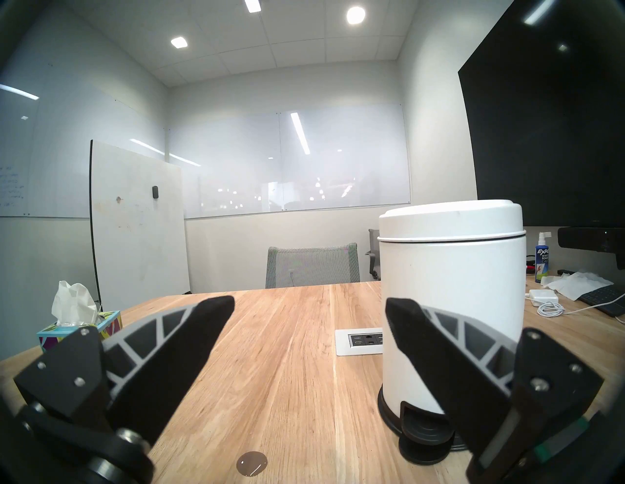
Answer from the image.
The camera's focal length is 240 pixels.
Operator: What is the maximum extent of the lid seen at (472,219)?
Robot: It measures roughly 14.6 cm.
Operator: camera to the lid seen at (472,219) distance pls
Robot: Looks like 19.9 cm.
